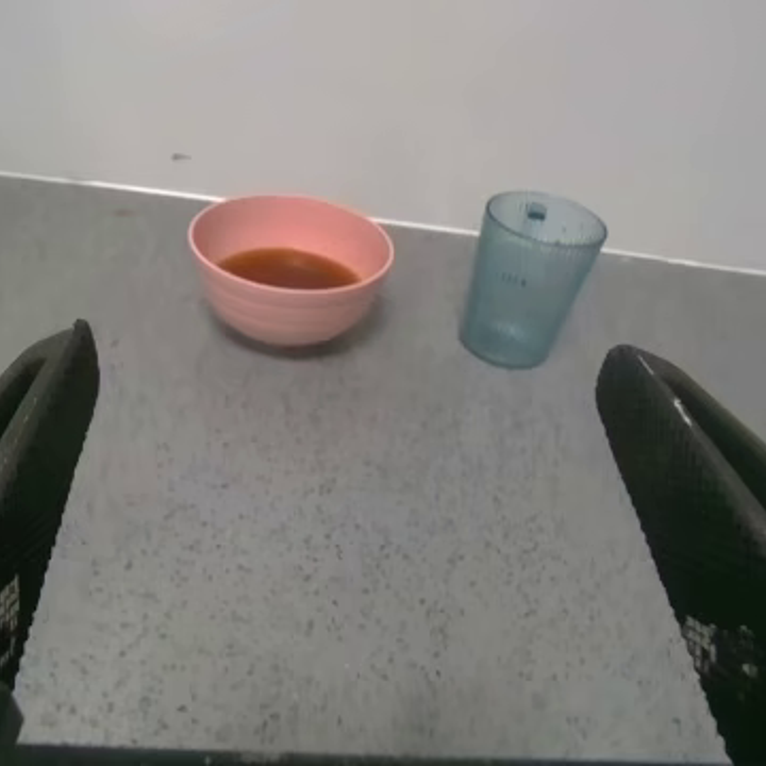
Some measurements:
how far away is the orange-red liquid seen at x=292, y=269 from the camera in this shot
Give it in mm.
roughly 559 millimetres
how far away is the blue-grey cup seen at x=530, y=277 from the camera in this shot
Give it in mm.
roughly 469 millimetres
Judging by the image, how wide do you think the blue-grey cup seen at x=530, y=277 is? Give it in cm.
roughly 7.4 centimetres
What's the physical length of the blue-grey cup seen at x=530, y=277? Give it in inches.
roughly 5.1 inches
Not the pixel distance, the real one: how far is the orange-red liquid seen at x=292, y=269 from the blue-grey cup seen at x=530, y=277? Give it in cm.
roughly 18.6 centimetres
